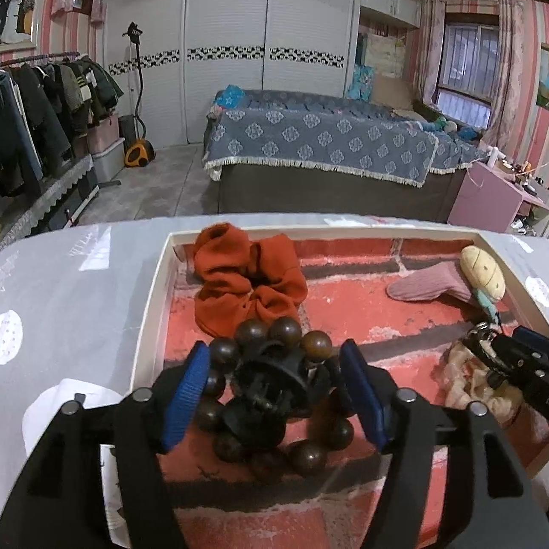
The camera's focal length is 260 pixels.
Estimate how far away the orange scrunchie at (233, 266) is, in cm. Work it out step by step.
Actual span ≈ 6.8 cm
Opposite edges: (203, 280), (304, 278)
Apparent span = √((304 - 203)² + (280 - 278)²) = 101 px
Distance = focal length · actual span / apparent span = 260 · 6.8 / 101 = 17.5 cm
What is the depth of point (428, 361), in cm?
16.1
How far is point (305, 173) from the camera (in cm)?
133.2
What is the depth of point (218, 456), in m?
0.11
